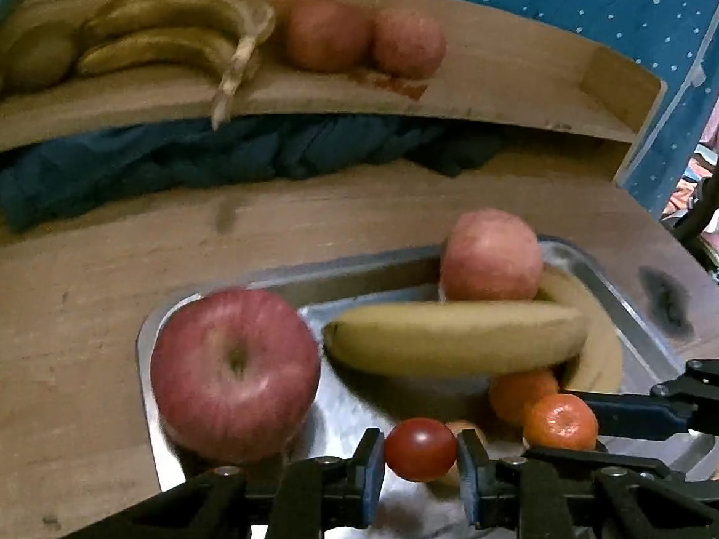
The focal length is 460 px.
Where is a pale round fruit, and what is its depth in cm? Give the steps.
Position in the image: (492, 255)
Edge pixels: (443, 254), (541, 254)
Size in the image = 541 - 443 = 98 px
Actual size ≈ 5.0 cm
Depth = focal length × actual size / size in the image = 460 × 5.0 / 98 = 23.5 cm
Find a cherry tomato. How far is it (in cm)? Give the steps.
Position in the image: (420, 447)
Edge pixels: (421, 418), (421, 482)
Size in the image = 482 - 418 = 64 px
Actual size ≈ 2.2 cm
Depth = focal length × actual size / size in the image = 460 × 2.2 / 64 = 15.8 cm
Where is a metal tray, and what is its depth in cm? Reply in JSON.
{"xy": [420, 527], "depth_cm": 17.9}
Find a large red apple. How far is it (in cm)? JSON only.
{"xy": [236, 361], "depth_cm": 15.2}
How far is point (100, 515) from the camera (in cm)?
13.9
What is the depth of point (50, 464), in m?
0.143
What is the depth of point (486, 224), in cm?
22.5
